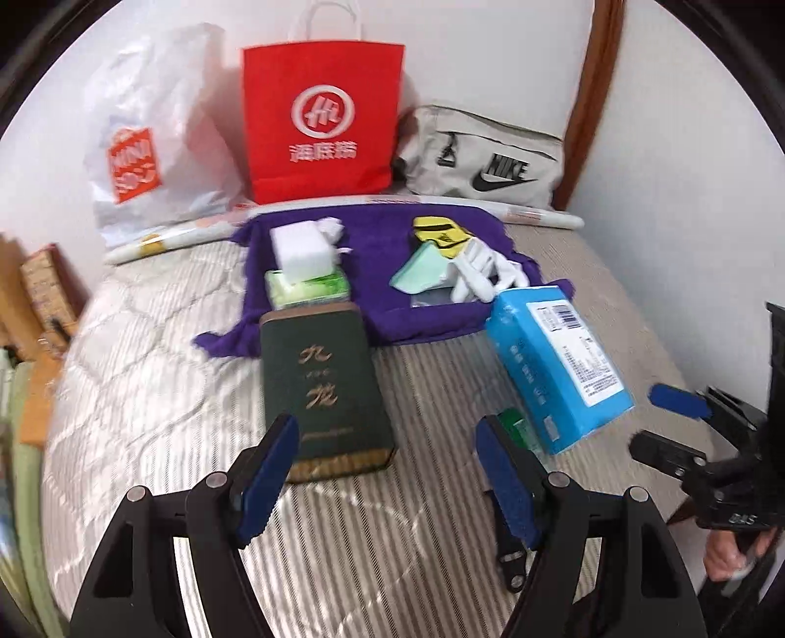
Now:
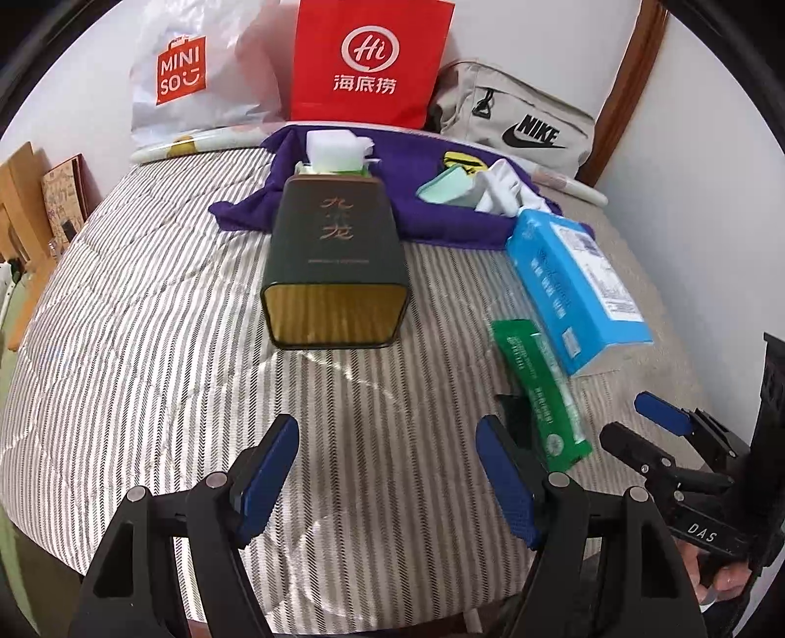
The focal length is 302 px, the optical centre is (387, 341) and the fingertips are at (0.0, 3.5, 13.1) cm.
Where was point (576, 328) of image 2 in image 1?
[556, 417]
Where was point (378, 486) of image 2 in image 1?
[392, 583]
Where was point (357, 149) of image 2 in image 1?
[326, 254]
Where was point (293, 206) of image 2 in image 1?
[274, 355]
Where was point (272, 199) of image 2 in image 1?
[251, 332]
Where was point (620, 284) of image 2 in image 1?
[600, 352]
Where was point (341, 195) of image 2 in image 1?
[318, 339]
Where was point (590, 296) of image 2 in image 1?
[568, 385]
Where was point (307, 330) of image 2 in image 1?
[312, 466]
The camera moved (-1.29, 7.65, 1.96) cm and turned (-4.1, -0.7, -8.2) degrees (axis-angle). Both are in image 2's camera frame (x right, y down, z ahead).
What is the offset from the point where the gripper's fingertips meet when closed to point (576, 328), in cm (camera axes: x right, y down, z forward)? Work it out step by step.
Same point in image 1: (556, 417)
Lens distortion: too large to triangulate
Depth by eye ≈ 20.1 cm
Right of the camera ≈ 14.6 cm
Down from the camera ≈ -1.0 cm
From the fingertips = (right, down, depth) - fingertips = (14.6, -1.0, 20.1) - (0.0, 3.5, 13.1) = (14.6, -4.5, 7.0) cm
Between the fingers? no
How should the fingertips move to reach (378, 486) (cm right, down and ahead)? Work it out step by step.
Same point in image 1: (392, 583)
Lens distortion: too large to triangulate
Depth by eye ≈ 15.4 cm
Right of the camera ≈ -0.5 cm
Down from the camera ≈ 8.0 cm
From the fingertips = (right, down, depth) - fingertips = (-0.5, 8.0, 15.4) - (0.0, 3.5, 13.1) = (-0.5, 4.5, 2.3) cm
Between the fingers? no
